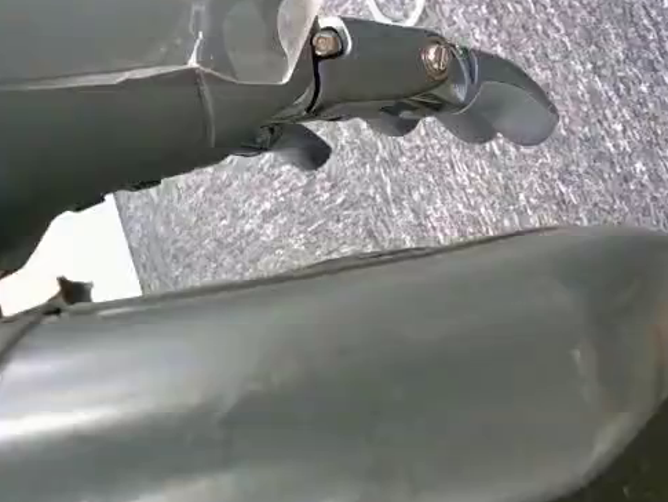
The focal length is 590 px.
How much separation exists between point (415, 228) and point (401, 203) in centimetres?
3.3

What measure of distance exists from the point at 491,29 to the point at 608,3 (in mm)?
118

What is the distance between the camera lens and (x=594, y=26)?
0.531 m

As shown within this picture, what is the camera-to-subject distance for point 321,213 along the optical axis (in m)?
0.765

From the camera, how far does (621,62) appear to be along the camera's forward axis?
51.6cm

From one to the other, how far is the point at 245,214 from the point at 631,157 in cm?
53.4

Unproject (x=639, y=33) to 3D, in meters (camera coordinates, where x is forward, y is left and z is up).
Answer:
(0.504, -0.272, 0.194)

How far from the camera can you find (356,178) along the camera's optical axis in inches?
28.21

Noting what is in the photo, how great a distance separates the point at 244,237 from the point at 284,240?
0.082m

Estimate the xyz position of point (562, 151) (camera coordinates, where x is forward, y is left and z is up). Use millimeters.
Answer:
(552, -221, 97)

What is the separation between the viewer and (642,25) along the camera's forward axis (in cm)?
50.2

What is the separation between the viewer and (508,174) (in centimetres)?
58.8

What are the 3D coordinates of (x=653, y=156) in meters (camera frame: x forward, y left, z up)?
(0.501, -0.285, 0.085)

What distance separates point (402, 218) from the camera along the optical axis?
26.67 inches

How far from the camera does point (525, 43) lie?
0.576 m

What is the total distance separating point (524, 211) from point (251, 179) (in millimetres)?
413

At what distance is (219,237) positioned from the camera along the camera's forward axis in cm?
91.9

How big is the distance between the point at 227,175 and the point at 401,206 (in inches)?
12.45
